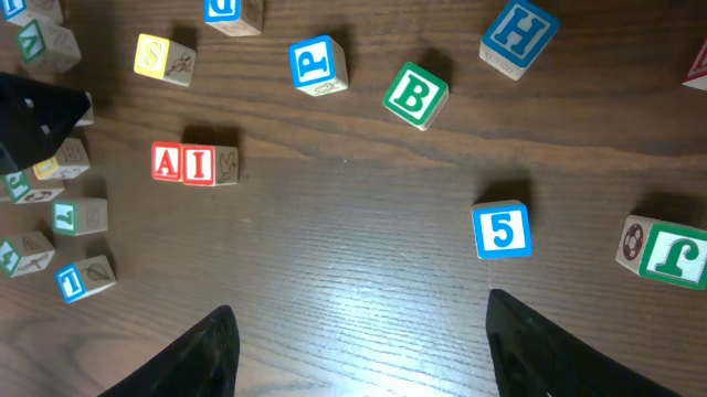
tool tip to the cube located at (499, 218)	145mm
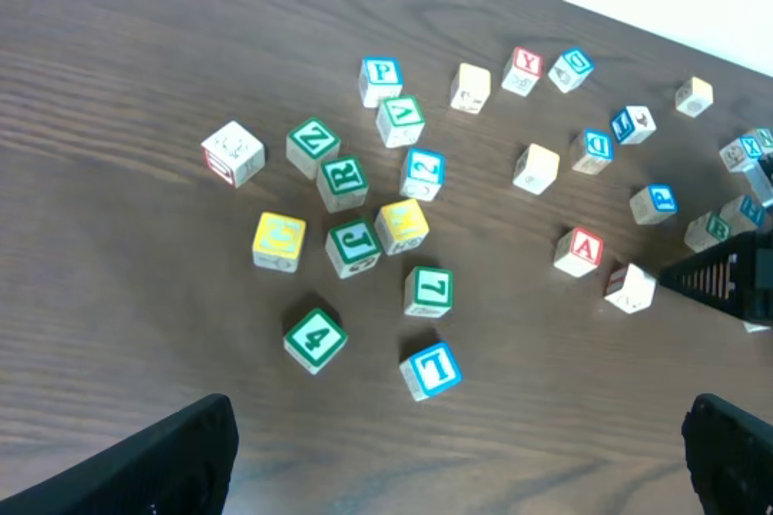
tool tip to the blue-faced cube located at (423, 165)	309mm
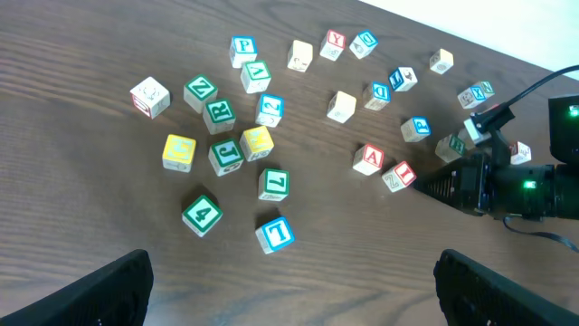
tool tip to the cube located at (179, 145)	263mm
